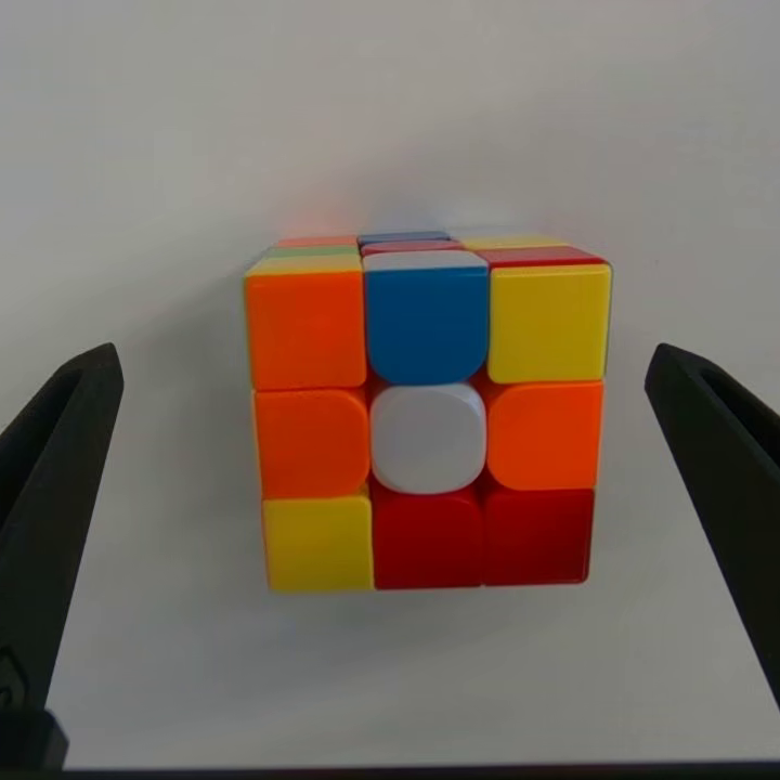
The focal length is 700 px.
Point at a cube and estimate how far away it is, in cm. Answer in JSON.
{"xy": [317, 529], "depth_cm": 11.7}
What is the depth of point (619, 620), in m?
0.189
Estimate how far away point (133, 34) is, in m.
0.148
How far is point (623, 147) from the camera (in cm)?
15.3
